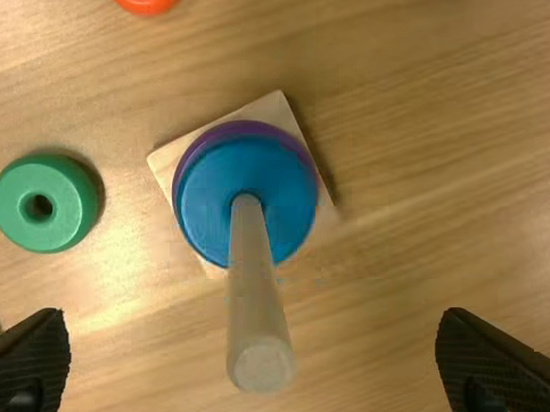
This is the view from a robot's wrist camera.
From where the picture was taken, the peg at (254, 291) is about eleven centimetres away.
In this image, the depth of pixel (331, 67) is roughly twenty-six centimetres.
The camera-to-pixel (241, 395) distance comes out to thirty centimetres.
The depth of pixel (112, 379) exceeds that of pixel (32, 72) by five centimetres.
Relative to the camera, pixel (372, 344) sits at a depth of thirty centimetres.
